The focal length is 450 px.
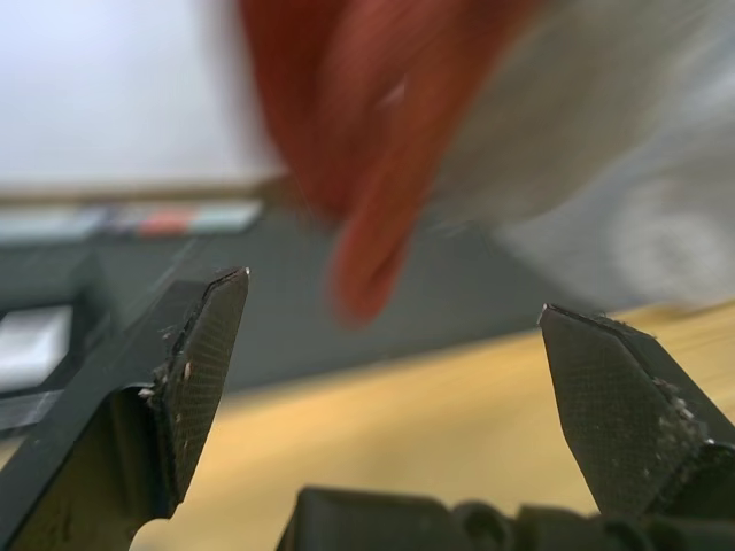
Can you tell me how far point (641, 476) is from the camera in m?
0.069

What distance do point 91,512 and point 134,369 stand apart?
0.018m

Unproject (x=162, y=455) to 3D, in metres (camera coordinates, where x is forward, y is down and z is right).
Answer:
(0.064, 0.026, -0.029)

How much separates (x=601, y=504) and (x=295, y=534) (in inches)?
2.42

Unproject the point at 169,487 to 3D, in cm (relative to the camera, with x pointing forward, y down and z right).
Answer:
(6.8, 3.2, -3.0)

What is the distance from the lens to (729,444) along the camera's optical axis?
5.9 centimetres

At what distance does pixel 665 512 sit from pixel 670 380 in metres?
0.019

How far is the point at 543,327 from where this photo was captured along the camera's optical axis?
0.103m

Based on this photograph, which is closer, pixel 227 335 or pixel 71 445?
pixel 71 445

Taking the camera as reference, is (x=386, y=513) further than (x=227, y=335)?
No

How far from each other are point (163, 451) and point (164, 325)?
1.8 cm

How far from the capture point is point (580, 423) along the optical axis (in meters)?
0.086

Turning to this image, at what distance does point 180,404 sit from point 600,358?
7.1 cm

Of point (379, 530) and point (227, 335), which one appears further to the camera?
point (227, 335)

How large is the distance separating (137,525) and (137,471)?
1.0cm

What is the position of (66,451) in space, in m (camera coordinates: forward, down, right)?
(0.052, 0.021, -0.035)

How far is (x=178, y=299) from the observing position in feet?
0.251

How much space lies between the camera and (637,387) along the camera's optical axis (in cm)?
7.1

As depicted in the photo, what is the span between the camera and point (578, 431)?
8.7cm

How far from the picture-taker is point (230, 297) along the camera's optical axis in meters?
0.090

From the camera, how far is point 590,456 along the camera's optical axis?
0.082 meters
